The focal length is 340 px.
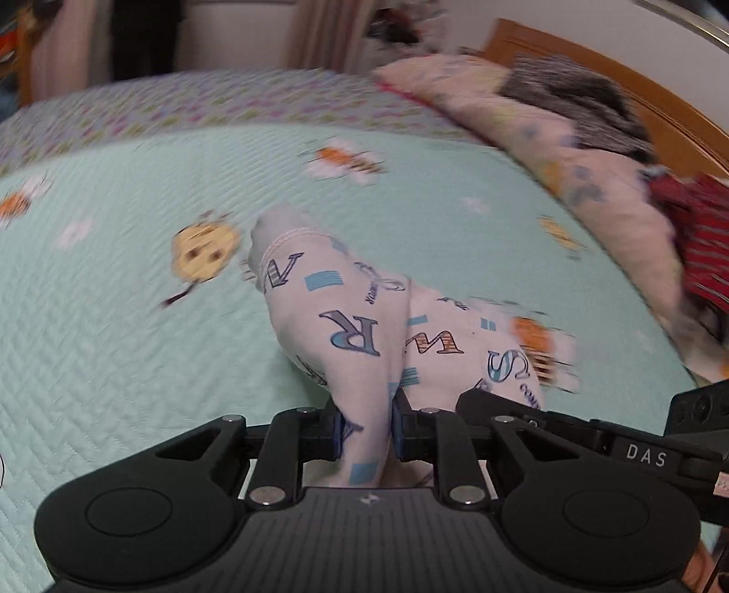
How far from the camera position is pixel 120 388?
200mm

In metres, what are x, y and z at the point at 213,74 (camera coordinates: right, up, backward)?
(-0.563, 0.876, -0.914)

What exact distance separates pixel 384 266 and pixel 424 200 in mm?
192

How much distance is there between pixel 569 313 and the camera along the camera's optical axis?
39.3 centimetres

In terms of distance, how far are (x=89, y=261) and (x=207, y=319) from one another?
16.9cm

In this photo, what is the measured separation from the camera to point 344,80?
1083mm

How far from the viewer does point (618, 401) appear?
308 millimetres

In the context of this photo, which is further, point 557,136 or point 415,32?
point 415,32

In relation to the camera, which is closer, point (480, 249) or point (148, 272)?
point (148, 272)

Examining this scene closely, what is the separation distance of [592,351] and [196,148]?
0.656 meters

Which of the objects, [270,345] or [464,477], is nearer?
[464,477]

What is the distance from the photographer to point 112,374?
0.670ft

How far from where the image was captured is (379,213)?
429 millimetres

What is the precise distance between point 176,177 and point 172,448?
44.7 centimetres

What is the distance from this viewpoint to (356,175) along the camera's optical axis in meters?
0.496

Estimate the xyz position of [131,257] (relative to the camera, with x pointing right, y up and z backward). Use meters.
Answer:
(-0.242, 0.059, -0.284)

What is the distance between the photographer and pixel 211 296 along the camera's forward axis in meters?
0.278

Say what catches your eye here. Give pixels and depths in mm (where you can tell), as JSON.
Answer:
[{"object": "white letter-printed garment", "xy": [359, 319]}, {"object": "mint bedspread", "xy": [114, 365], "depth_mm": 210}, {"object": "pillow", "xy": [523, 136], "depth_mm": 710}, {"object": "headboard", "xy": [660, 114]}]
